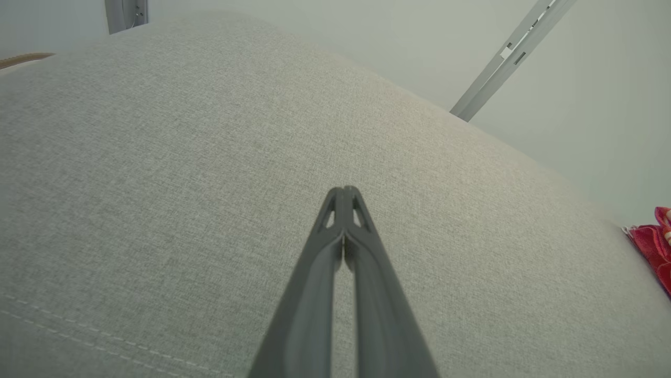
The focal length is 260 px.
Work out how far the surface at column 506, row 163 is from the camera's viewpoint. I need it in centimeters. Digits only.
39.1
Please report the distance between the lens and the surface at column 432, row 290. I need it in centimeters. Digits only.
19.5
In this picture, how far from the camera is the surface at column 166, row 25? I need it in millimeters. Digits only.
308
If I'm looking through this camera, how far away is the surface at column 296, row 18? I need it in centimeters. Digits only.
68.6
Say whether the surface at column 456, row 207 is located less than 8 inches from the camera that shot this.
no
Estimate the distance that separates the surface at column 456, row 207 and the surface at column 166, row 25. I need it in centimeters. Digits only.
40.2
